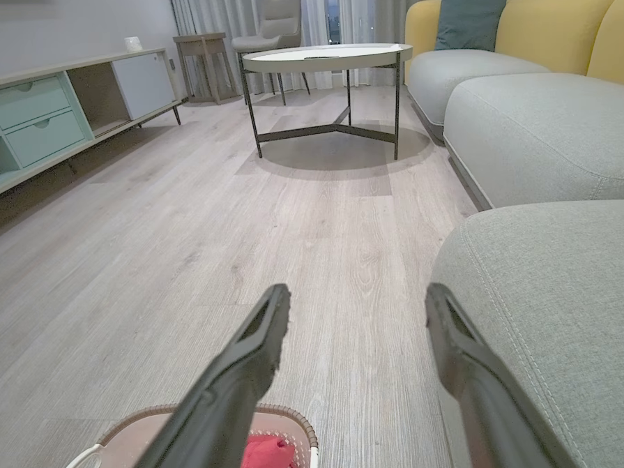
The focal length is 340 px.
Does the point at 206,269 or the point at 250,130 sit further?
the point at 250,130

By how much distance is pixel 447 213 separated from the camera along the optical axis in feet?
3.734

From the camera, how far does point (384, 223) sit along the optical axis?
113.6 cm

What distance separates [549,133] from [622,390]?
66.7cm

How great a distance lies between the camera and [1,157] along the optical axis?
1484 mm

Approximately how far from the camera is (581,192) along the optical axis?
562 mm

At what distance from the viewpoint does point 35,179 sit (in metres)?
2.025

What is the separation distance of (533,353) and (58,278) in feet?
4.184

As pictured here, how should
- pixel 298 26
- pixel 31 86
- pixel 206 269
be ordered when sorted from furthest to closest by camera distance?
1. pixel 298 26
2. pixel 31 86
3. pixel 206 269

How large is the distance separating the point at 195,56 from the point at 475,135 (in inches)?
128.09

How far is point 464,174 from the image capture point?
1.232 m

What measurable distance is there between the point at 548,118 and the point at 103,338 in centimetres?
118.4

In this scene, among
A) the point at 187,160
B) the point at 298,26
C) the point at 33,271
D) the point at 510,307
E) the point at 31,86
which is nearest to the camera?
the point at 510,307

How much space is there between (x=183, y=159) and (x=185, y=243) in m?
0.978

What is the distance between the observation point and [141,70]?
226.6cm

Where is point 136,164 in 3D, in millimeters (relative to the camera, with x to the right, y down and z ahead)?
(-954, -378, 2017)

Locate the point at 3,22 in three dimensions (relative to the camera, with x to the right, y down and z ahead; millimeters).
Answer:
(-1678, -1156, 2025)

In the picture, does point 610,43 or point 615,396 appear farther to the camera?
point 610,43

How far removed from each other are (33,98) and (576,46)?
7.768ft

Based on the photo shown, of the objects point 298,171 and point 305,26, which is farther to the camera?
point 305,26

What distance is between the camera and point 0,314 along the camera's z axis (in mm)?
1012

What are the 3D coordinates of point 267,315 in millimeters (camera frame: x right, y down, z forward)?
(-12, 23, 99)

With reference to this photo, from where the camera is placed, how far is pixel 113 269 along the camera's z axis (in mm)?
1120
